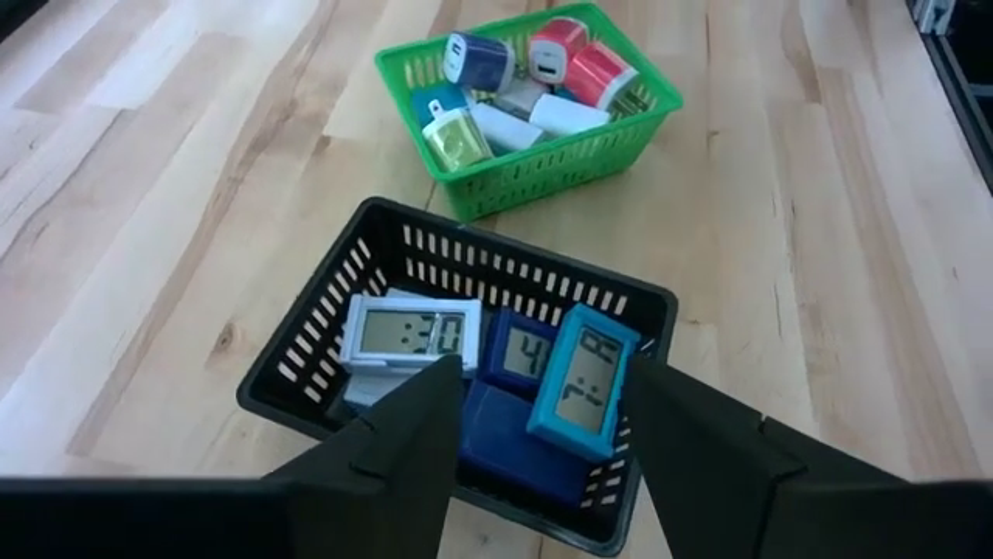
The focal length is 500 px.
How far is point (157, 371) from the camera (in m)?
0.253
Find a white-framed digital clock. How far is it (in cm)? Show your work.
Position in the image: (405, 331)
Endpoints: (344, 333), (477, 340)
Apparent span = sqrt((477 - 344)**2 + (340 - 333)**2) = 133 px
Physical span ~ 6.1 cm
Distance = focal length * physical span / apparent span = 500 * 6.1 / 133 = 22.9 cm
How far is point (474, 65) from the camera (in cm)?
30.1
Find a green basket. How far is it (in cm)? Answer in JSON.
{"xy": [525, 176], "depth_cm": 29.0}
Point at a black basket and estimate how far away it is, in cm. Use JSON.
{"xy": [405, 249], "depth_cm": 25.8}
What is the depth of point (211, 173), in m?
0.323
